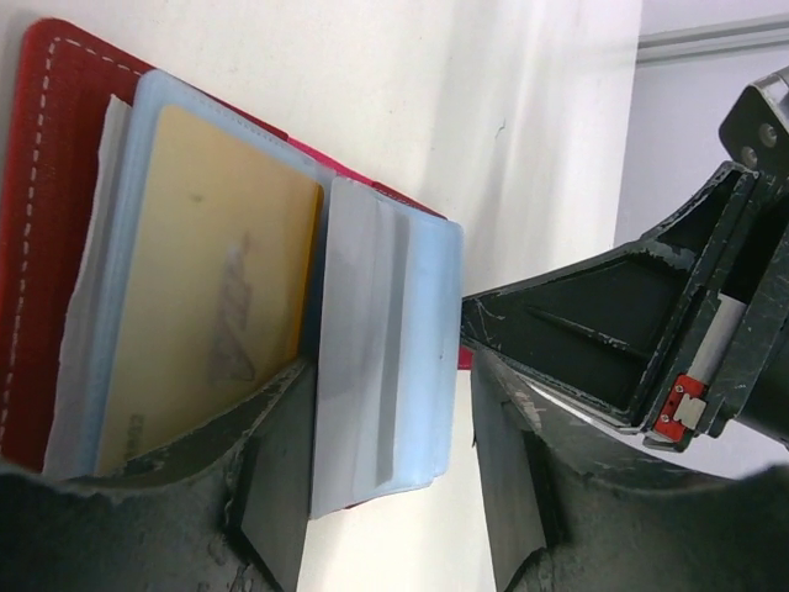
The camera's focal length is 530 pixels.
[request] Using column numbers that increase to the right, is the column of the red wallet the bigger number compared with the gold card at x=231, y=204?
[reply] No
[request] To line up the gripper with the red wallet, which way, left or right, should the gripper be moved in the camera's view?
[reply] Left
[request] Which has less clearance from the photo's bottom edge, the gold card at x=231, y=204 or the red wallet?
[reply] The gold card
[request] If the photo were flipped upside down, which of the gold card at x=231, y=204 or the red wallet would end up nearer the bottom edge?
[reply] The red wallet
